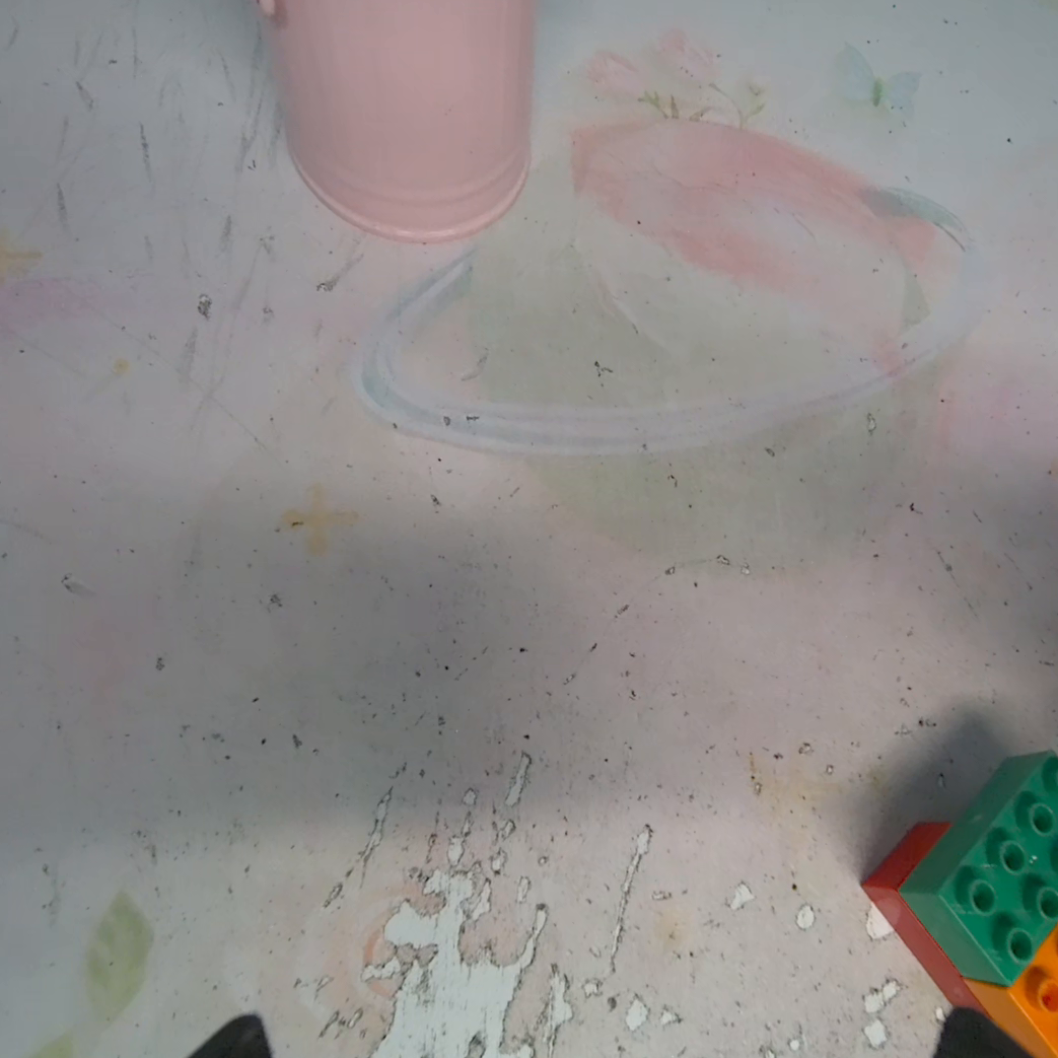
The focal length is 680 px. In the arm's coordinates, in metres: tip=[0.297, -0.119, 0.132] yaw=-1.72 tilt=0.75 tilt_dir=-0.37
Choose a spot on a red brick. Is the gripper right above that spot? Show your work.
Red brick: pixel (904, 899)
Where the gripper would land: (522, 915)
Error right in the picture ≈ 0.118 m
Error up in the picture ≈ 0.005 m
Picture right, in the arm's axes = (cos(yaw), sin(yaw)) = (cos(-1.72), sin(-1.72)) = (-0.149, -0.989)
Picture up, in the arm's axes = (-sin(yaw), cos(yaw)) = (0.989, -0.149)
Move = error right × picture right + error up × picture up = 0.118 × (-0.149, -0.989) + 0.005 × (0.989, -0.149) = (-0.013, -0.117) m
Goal = tip + move = (0.297, -0.119) + (-0.013, -0.117) = (0.284, -0.236) m
Distance to move = √((-0.013)² + (-0.117)²) = 0.118 m
Lined up (within 0.02 m)? 0.118 ≥ 0.02, so no
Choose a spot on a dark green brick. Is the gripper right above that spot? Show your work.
Dark green brick: pixel (1011, 868)
Where the gripper would land: (522, 915)
Error right in the picture ≈ 0.142 m
Error up in the picture ≈ 0.013 m
Picture right, in the arm's axes = (cos(yaw), sin(yaw)) = (cos(-1.72), sin(-1.72)) = (-0.149, -0.989)
Picture up, in the arm's axes = (-sin(yaw), cos(yaw)) = (0.989, -0.149)
Move = error right × picture right + error up × picture up = 0.142 × (-0.149, -0.989) + 0.013 × (0.989, -0.149) = (-0.008, -0.142) m
Goal = tip + move = (0.297, -0.119) + (-0.008, -0.142) = (0.289, -0.261) m
Distance to move = √((-0.008)² + (-0.142)²) = 0.142 m
Lined up (within 0.02 m)? 0.142 ≥ 0.02, so no
